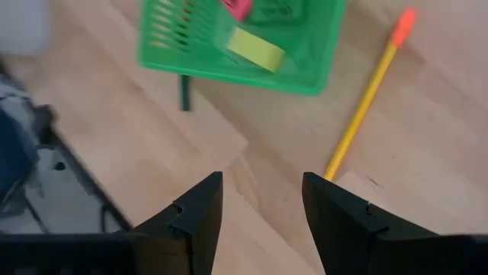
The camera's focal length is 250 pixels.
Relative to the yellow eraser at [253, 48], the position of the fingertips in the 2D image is lower.
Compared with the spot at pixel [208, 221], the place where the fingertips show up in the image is higher.
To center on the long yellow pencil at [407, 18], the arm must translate right.
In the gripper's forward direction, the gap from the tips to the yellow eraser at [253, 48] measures 0.132 m.
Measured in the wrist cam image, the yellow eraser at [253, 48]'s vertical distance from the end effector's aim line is 0.054 m up.
